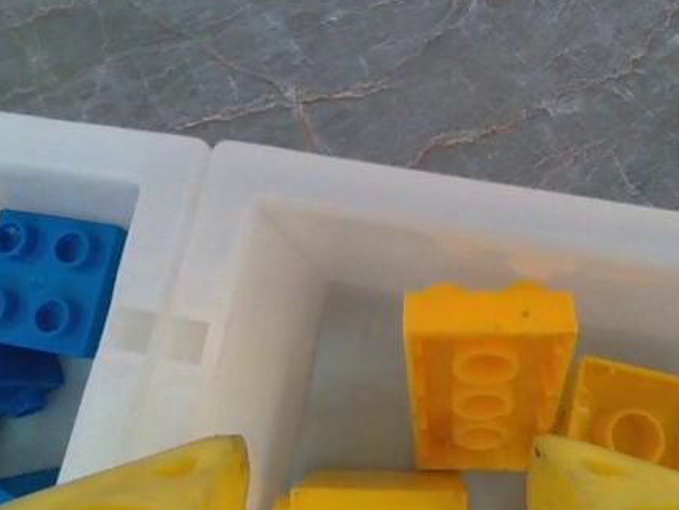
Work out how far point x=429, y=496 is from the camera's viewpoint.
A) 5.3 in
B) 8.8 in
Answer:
A
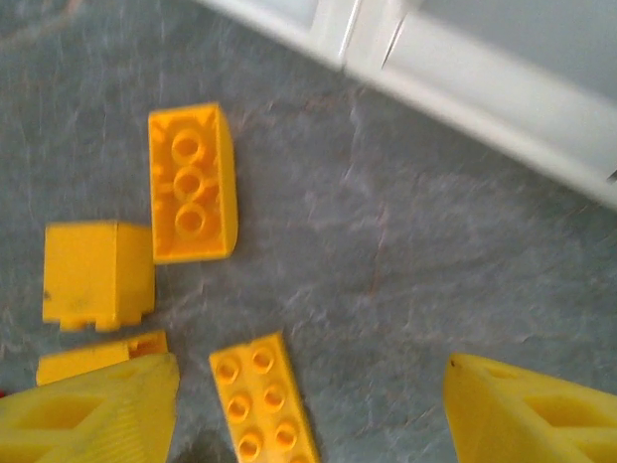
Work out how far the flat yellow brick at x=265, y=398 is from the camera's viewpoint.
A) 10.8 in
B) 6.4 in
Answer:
B
